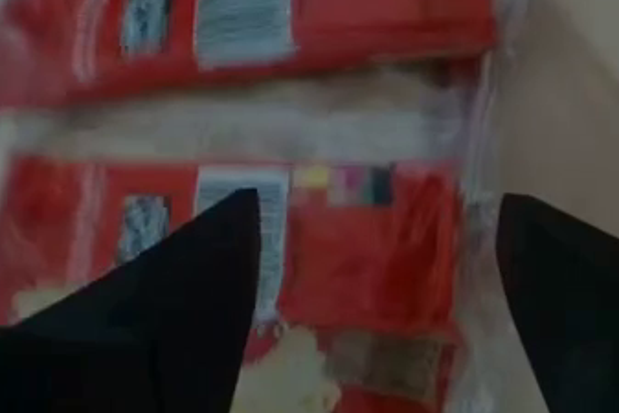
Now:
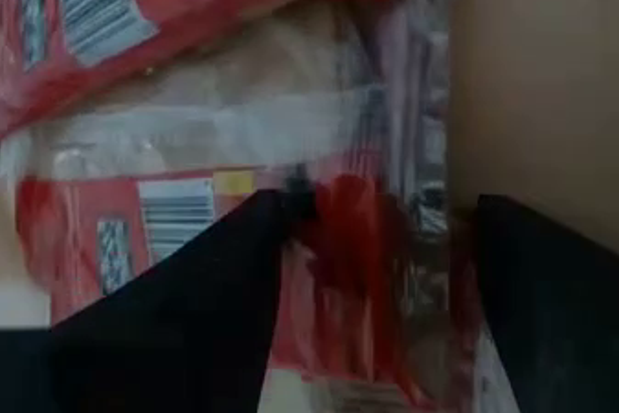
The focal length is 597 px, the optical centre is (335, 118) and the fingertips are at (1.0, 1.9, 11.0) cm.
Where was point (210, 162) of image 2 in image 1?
[295, 156]
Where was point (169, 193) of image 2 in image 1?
[236, 178]
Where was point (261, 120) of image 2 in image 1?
[360, 130]
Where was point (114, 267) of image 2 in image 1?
[139, 241]
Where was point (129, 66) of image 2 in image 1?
[244, 76]
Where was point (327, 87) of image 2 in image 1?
[428, 115]
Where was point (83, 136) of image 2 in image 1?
[137, 124]
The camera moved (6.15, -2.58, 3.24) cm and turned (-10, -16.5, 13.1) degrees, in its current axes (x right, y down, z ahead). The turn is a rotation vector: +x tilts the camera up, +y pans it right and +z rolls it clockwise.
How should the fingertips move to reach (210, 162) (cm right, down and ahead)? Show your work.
Same point in image 1: (295, 156)
Lens distortion: small
Corrected for the turn = (295, 156) rotated by (10, 16.5, -13.1) degrees = (466, 39)
Parallax in x = 466 − 210 = 256 px
Pixels from centre = 466 − 335 = 131 px
Depth = (focal length × move right − pixels from centre × move ahead) / parallax = (597 × 6.15 − 131 × 3.24) / 256 = (3671.55 − 424.44) / 256 = 3247.11 / 256 = 12.7 cm
Right of the camera = (x − centre x) × depth / focal length = (210 − 335) × 12.7 / 597 = -2.7 cm
Down from the camera = (y − centre y) × depth / focal length = (162 − 118) × 12.7 / 597 = 0.9 cm
Offset = (right, down, depth) − fingertips = (-2.7, 0.9, 12.7) − (1.0, 1.9, 11.0) = (-3.7, -1.0, 1.7) cm
Would closing now pinch that exact spot? no
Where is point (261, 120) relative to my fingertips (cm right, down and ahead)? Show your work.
Same point in image 1: (360, 130)
Lens distortion: small
Corrected for the turn = (360, 130) rotated by (10, 16.5, -13.1) degrees = (530, -4)
Parallax in x = 530 − 261 = 269 px
Pixels from centre = 530 − 335 = 195 px
Depth = (focal length × move right − pixels from centre × move ahead) / parallax = (597 × 6.15 − 195 × 3.24) / 269 = (3671.55 − 631.8) / 269 = 3039.75 / 269 = 11.3 cm
Right of the camera = (x − centre x) × depth / focal length = (261 − 335) × 11.3 / 597 = -1.4 cm
Down from the camera = (y − centre y) × depth / focal length = (120 − 118) × 11.3 / 597 = 0.0 cm
Offset = (right, down, depth) − fingertips = (-1.4, 0.0, 11.3) − (1.0, 1.9, 11.0) = (-2.4, -1.9, 0.3) cm
Would closing now pinch that exact spot? maybe
